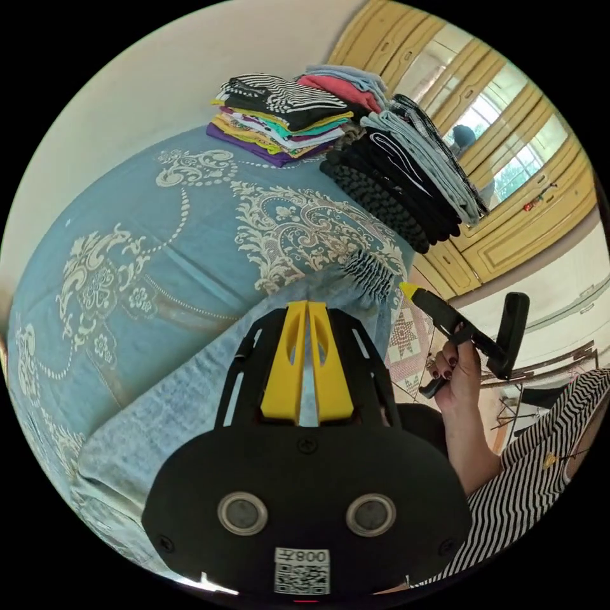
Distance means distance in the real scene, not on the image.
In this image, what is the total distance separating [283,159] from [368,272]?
44.1 cm

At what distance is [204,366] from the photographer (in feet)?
0.75

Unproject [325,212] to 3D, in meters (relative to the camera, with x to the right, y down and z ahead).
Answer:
(0.042, -0.248, 0.410)

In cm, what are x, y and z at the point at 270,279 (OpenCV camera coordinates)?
(-6.8, -5.5, 30.7)

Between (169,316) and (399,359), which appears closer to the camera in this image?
(169,316)

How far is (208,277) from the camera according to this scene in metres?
0.27

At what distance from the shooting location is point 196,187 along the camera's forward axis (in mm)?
327

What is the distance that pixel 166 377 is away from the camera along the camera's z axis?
0.19m

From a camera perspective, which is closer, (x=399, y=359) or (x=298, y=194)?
(x=298, y=194)

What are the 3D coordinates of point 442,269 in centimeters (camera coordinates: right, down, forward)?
(113.6, -35.7, 124.3)

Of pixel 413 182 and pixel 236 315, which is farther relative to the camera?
pixel 413 182

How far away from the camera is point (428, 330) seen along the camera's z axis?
124.4cm

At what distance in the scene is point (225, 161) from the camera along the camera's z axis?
15.20 inches

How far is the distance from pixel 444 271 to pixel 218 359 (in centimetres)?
169.5

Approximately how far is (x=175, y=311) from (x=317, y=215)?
0.37 metres

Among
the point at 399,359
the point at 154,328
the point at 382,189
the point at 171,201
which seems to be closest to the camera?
the point at 154,328

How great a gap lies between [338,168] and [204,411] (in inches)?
24.89

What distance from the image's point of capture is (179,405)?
19.0 centimetres

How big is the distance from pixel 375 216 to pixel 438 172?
232 mm

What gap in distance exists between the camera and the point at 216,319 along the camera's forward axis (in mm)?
256

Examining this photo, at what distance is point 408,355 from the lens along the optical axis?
1087 mm

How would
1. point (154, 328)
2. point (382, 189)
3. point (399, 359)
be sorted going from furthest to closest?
point (399, 359) → point (382, 189) → point (154, 328)

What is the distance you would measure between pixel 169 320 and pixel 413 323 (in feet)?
4.57
